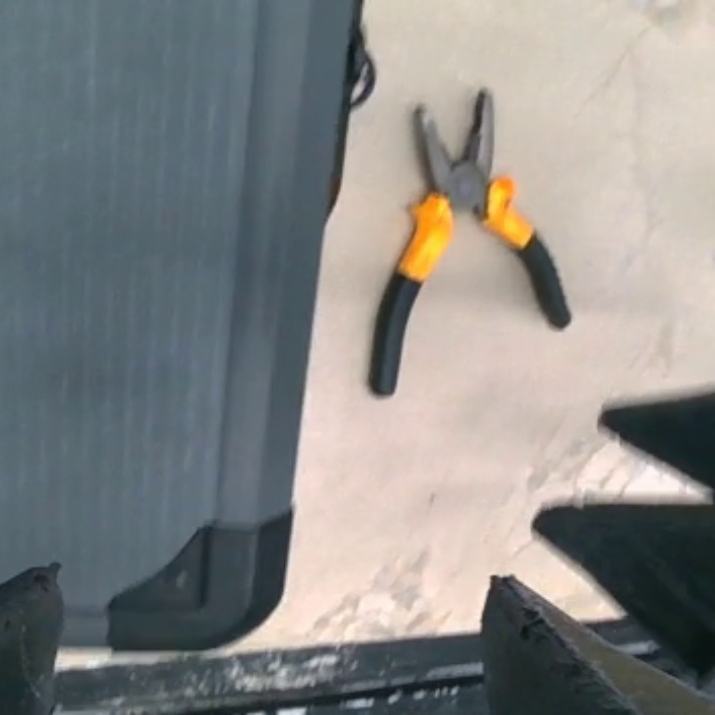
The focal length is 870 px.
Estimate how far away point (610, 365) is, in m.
0.494
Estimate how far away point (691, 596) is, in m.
0.291
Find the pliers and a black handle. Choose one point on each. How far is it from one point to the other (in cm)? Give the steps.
Pliers: pixel (464, 189), depth ≈ 38.8 cm
Black handle: pixel (404, 290), depth ≈ 39.6 cm
Offset in the image plane ≈ 5.1 cm
Depth offset = 39.6 - 38.8 = 0.8 cm
Distance = √(offset in the image plane² + depth offset²) = √(5.1² + 0.8²) = 5.2 cm
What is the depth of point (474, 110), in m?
0.387
